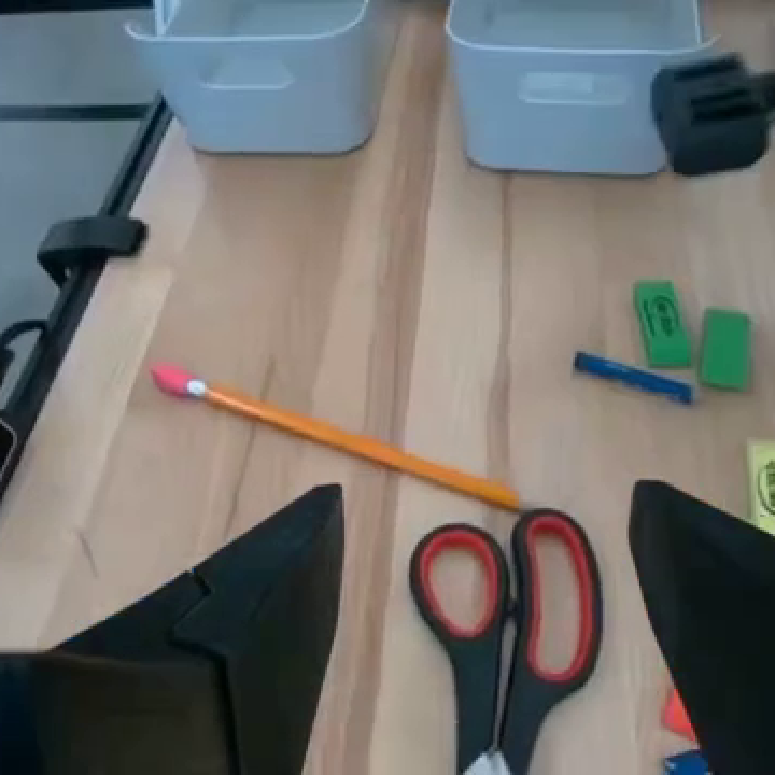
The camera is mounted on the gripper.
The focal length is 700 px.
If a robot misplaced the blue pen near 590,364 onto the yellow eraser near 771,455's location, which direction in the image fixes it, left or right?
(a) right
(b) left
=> (b) left
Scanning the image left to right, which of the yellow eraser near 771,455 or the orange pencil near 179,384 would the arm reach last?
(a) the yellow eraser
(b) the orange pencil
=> (a) the yellow eraser
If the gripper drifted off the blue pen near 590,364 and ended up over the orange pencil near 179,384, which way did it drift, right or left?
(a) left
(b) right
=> (a) left
